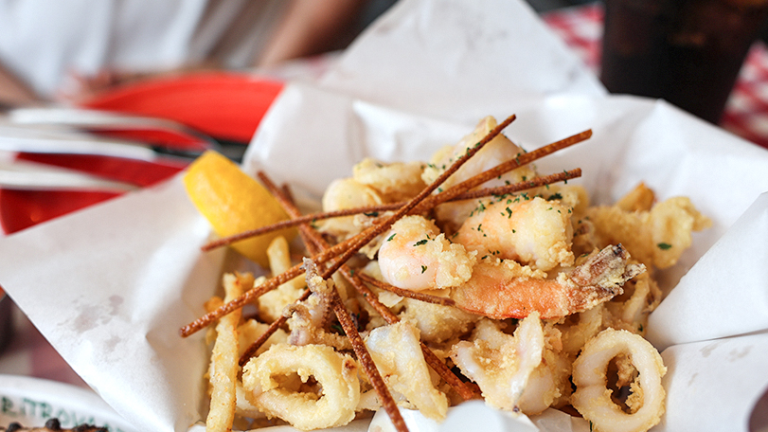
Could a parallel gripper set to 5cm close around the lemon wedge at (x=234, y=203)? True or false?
true
